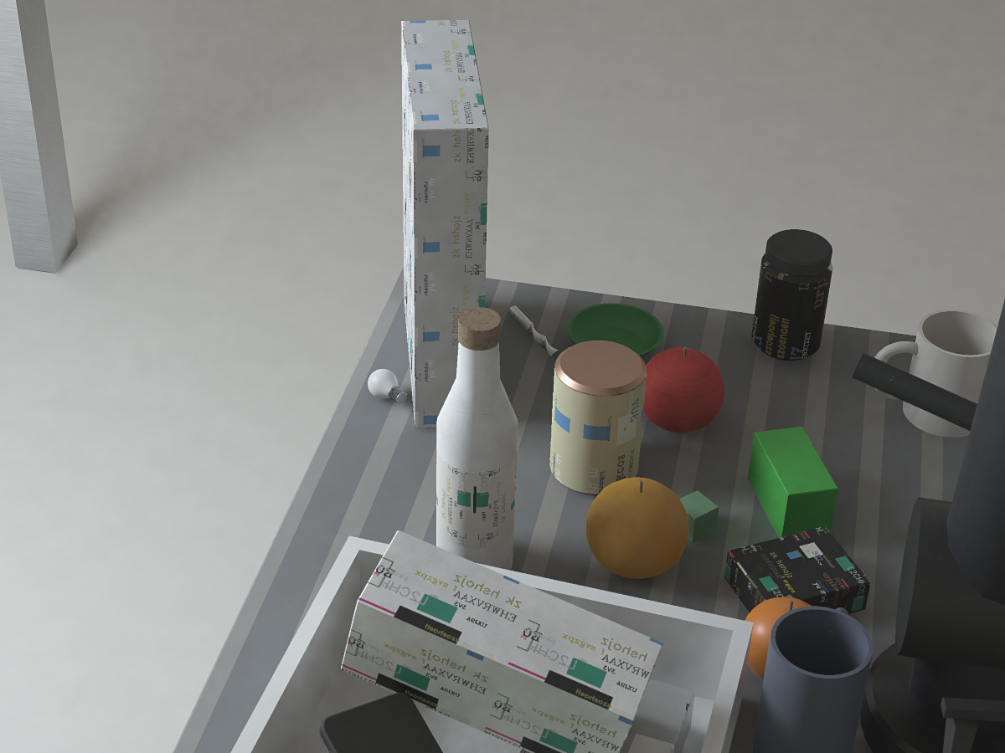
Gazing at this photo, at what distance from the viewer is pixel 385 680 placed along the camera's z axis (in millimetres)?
1177

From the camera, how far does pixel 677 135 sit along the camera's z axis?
3287 millimetres

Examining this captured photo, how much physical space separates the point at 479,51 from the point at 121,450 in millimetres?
1382

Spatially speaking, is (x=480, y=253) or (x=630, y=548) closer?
(x=630, y=548)

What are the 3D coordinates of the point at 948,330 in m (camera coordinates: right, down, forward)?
(0.391, -0.041, 1.556)

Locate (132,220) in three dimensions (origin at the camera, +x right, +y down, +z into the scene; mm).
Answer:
(-624, -264, 2998)

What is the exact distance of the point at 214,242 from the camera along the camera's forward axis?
2948mm

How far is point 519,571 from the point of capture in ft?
4.55

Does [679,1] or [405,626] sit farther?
[679,1]

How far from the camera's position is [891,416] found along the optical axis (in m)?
1.56

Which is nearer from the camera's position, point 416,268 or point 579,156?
point 416,268

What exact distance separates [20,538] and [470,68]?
1.18m

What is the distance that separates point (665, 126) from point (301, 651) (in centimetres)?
224.7

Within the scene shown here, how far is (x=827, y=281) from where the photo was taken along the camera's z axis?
1.58 meters

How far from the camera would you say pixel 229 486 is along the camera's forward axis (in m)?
2.44

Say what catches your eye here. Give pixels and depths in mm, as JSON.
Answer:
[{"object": "bottle", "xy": [477, 450], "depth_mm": 1292}]

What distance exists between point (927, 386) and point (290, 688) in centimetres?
56.1

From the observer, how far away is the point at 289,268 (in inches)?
113.71
